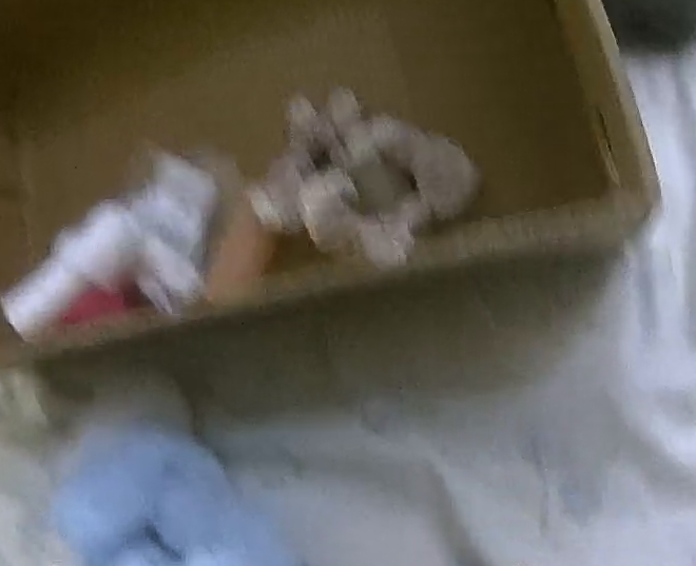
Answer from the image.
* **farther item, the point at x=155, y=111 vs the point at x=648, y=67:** the point at x=155, y=111
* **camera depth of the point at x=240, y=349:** 25.2 centimetres
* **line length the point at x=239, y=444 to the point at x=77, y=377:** 10.3 centimetres
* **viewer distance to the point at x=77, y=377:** 28.3 centimetres
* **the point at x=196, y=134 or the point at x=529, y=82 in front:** the point at x=529, y=82
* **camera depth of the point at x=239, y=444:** 22.9 centimetres
